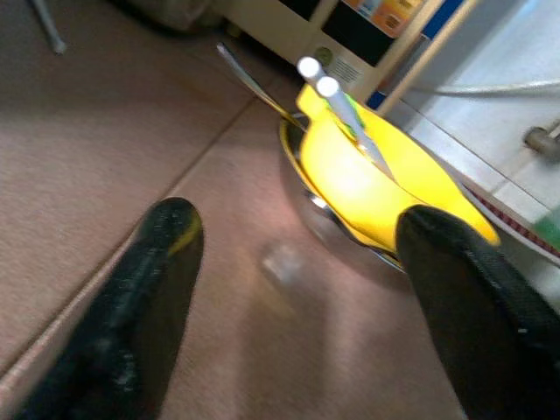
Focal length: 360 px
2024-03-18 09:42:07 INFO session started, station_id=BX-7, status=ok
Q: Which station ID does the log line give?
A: The log line gives the station ID as BX-7.
Q: Would you say the yellow bowl @ column 373, row 179 sits under 20 cm away from the camera?
A: Yes.
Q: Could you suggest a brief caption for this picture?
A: Gripper near a metal bowl with yellow item
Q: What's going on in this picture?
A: Two dark gripper fingers reach toward a metal bowl holding a bright yellow object and some utensils, on a brownish tiled surface near a pale tiled wall.
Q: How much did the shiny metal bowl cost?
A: Can't tell from the photo
